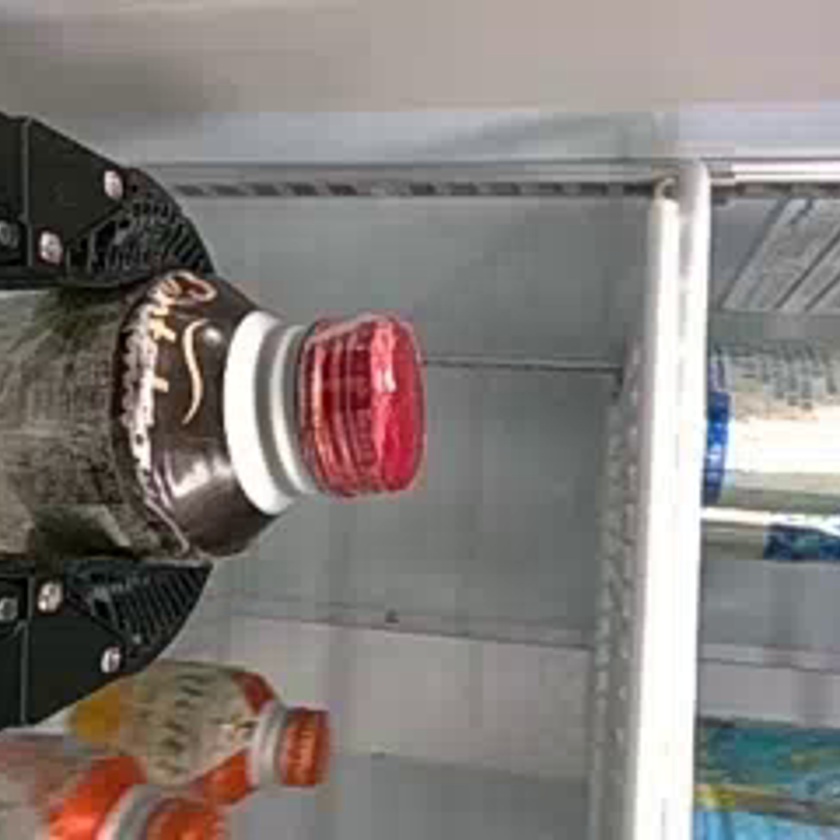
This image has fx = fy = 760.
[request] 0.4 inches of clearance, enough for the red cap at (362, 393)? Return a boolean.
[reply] false
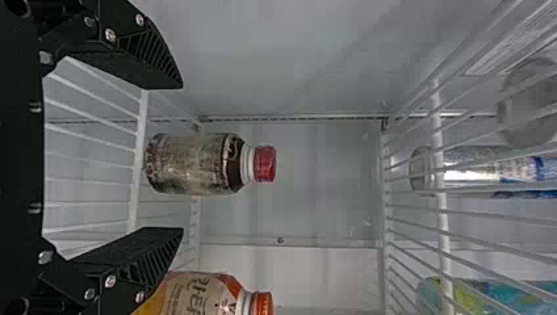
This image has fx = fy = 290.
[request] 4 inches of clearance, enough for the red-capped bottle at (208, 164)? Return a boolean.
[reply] true
